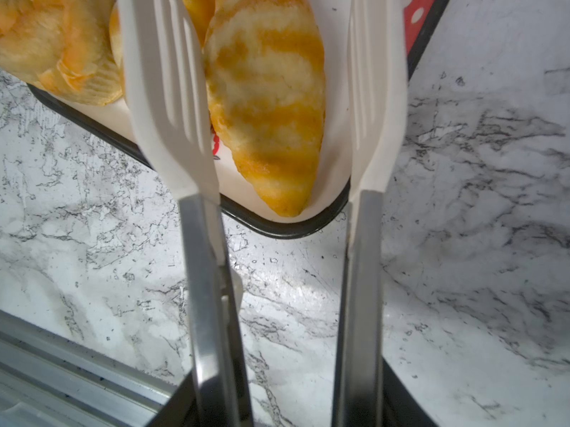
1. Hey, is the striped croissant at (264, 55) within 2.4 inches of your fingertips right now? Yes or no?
no
